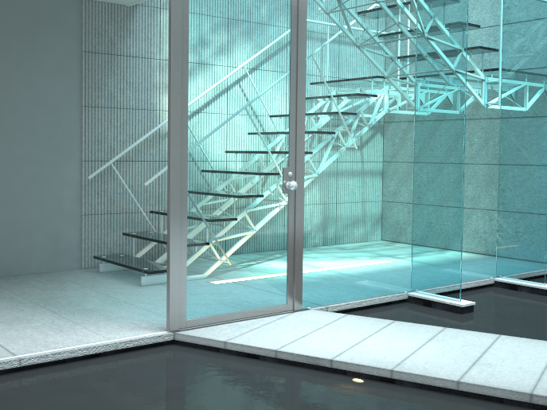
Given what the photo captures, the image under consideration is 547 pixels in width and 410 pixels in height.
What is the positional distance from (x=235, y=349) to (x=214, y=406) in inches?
25.9

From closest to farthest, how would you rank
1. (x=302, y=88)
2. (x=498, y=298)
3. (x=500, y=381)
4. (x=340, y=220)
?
(x=500, y=381), (x=302, y=88), (x=340, y=220), (x=498, y=298)

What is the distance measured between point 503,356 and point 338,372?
74 centimetres

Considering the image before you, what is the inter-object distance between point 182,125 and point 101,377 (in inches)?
49.0

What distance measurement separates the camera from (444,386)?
2830 millimetres

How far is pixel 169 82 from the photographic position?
339 centimetres

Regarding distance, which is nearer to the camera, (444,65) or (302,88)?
(302,88)

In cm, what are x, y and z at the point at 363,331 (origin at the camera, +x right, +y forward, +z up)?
(45, 355, -63)

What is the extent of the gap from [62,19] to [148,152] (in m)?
1.19

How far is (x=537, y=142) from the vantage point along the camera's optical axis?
4893 mm

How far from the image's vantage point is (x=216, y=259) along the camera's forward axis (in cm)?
363

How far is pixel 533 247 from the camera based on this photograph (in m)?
4.95

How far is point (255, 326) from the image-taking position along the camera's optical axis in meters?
3.62

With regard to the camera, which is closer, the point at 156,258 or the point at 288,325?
the point at 288,325

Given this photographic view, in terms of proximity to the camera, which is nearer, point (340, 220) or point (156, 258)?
point (340, 220)

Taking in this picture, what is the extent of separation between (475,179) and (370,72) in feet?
4.15

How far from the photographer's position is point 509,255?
16.7 feet

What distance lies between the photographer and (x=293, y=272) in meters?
3.96

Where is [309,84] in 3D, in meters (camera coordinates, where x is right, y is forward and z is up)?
(0.20, 3.94, 0.67)

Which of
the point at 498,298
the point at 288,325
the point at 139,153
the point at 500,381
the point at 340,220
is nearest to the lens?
the point at 500,381

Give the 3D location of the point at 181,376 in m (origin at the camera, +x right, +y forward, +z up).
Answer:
(-0.38, 2.98, -0.72)

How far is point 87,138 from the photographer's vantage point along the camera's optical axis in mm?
5218

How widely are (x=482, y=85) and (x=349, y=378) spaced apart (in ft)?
9.02
